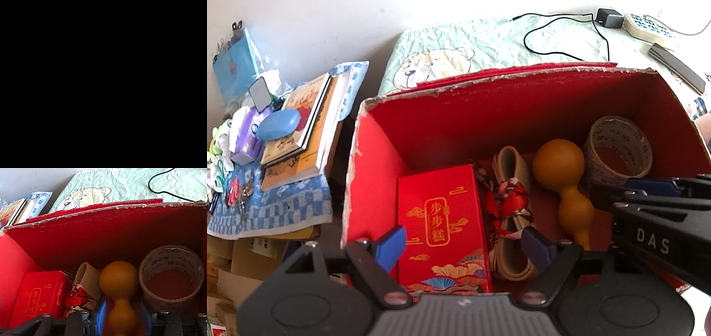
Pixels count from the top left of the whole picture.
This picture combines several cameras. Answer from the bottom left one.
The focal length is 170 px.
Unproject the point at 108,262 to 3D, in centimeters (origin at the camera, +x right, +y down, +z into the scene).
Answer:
(0.7, 1.5, 25.5)

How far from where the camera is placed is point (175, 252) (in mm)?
211

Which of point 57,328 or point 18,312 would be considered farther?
point 18,312

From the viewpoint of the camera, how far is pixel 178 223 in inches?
6.96

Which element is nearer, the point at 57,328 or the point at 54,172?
the point at 57,328

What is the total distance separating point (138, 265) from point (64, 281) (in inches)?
4.41

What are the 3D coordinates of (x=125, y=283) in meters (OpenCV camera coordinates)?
(0.027, 0.038, 0.206)

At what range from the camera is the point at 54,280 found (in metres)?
0.243

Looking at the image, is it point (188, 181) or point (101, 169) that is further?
point (101, 169)

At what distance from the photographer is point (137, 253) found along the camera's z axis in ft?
0.760

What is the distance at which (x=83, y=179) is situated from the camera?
1.670 feet

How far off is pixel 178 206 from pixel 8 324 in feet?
0.902

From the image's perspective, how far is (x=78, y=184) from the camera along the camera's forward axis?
1.632 feet

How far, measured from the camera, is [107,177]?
0.471 m

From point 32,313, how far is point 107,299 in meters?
0.110

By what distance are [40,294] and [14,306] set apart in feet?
0.176

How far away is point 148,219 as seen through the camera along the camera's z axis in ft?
0.594
